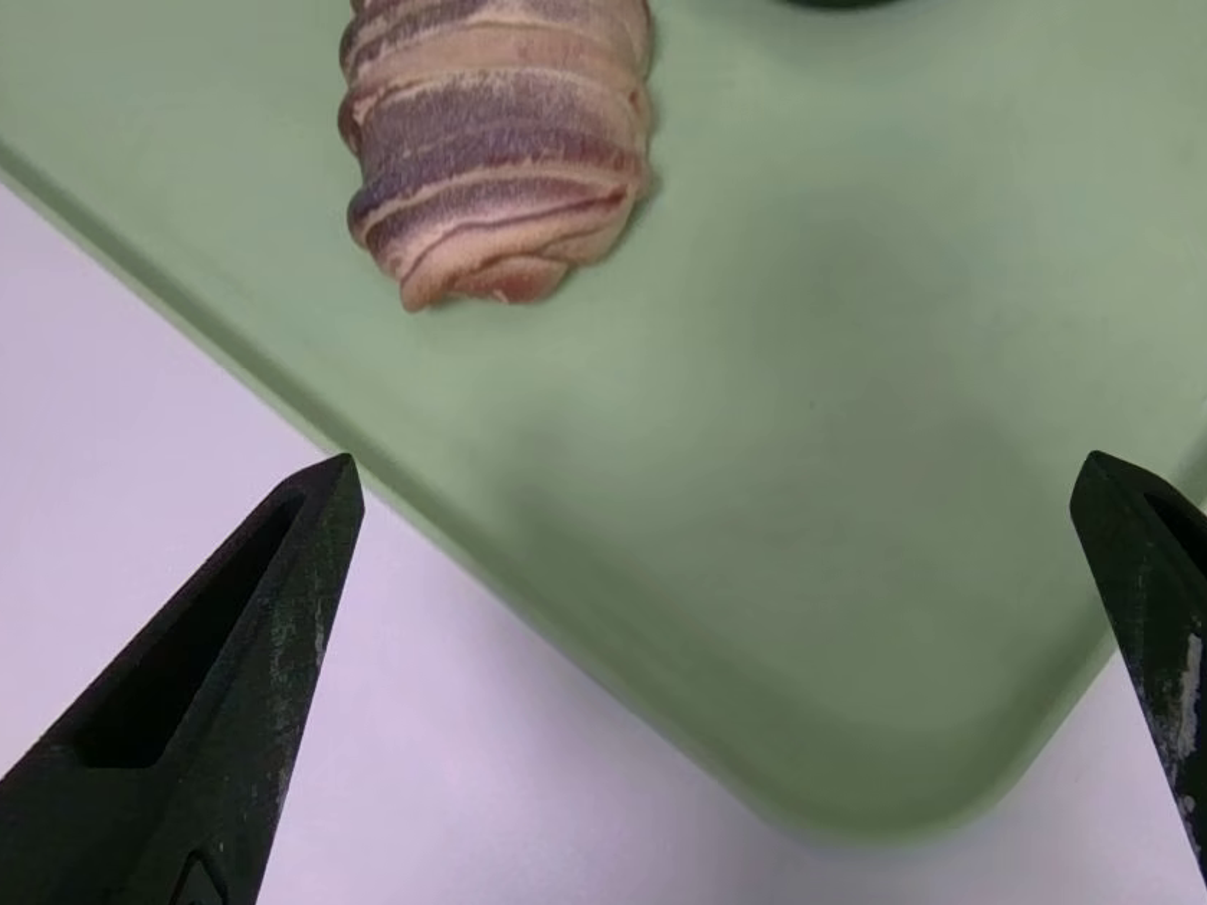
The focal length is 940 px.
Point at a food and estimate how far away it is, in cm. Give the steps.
Position in the image: (494, 112)
Endpoints: (357, 155), (645, 155)
Span in the image = 645 - 357 = 288 px
Physical span ≈ 6.2 cm
Depth = focal length * physical span / span in the image = 940 * 6.2 / 288 = 20.2 cm
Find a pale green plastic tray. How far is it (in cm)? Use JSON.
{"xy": [1032, 220], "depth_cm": 20.0}
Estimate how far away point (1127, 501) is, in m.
0.10
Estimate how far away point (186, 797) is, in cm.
7.2
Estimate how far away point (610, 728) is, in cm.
19.9
